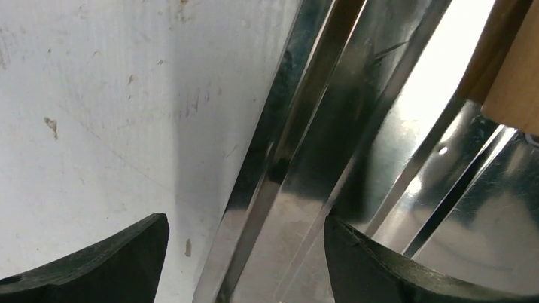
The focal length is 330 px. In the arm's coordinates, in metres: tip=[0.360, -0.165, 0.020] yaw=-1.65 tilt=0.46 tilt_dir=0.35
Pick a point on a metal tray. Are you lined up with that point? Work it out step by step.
Metal tray: pixel (374, 150)
Where the gripper would land: (247, 216)
Offset right in the picture ≈ 0.052 m
Offset up in the picture ≈ 0.035 m
Picture right, in the arm's axes = (cos(yaw), sin(yaw)) = (cos(-1.65), sin(-1.65)) = (-0.079, -0.997)
Picture up, in the arm's axes = (-sin(yaw), cos(yaw)) = (0.997, -0.079)
Move = offset right * picture right + offset up * picture up = 0.052 * (-0.079, -0.997) + 0.035 * (0.997, -0.079) = (0.031, -0.055) m
Goal = tip + move = (0.360, -0.165) + (0.031, -0.055) = (0.391, -0.220) m
Length of the move = sqrt(0.031^2 + (-0.055)^2) = 0.063 m
Lined up (within 0.02 m)? 0.063 >= 0.02, so no
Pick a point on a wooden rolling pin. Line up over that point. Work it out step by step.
Wooden rolling pin: pixel (525, 90)
Where the gripper would land: (247, 216)
Offset right in the picture ≈ 0.087 m
Offset up in the picture ≈ 0.065 m
Picture right, in the arm's axes = (cos(yaw), sin(yaw)) = (cos(-1.65), sin(-1.65)) = (-0.079, -0.997)
Picture up, in the arm's axes = (-sin(yaw), cos(yaw)) = (0.997, -0.079)
Move = offset right * picture right + offset up * picture up = 0.087 * (-0.079, -0.997) + 0.065 * (0.997, -0.079) = (0.058, -0.092) m
Goal = tip + move = (0.360, -0.165) + (0.058, -0.092) = (0.418, -0.257) m
Length of the move = sqrt(0.058^2 + (-0.092)^2) = 0.109 m
Lined up before moving (within 0.02 m)? 0.109 >= 0.02, so no
